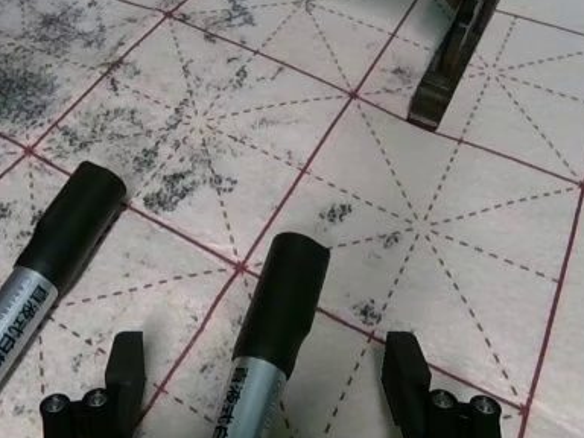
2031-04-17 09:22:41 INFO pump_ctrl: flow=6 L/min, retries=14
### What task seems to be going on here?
Possibly picking up a marker

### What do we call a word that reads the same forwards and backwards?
A word that reads the same both ways is called a palindrome.

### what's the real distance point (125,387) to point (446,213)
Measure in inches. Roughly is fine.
6 inches

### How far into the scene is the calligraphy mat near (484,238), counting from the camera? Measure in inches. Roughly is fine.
9 inches

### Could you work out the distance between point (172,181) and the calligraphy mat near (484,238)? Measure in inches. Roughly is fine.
5 inches

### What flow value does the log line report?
The log line reports a flow of 6 L/min.

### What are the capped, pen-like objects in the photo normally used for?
They are normally used for writing or drawing.

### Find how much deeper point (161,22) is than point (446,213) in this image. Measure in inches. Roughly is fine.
2 inches

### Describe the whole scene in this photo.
Two black-capped markers with silver, printed barrels lie on a pale surface marked with red grid lines and dashed guide lines. Dark ink-like smudges are scattered over the surface, and a dark, narrow object rests near the top right. Two black gripper fingers show at the bottom edge.

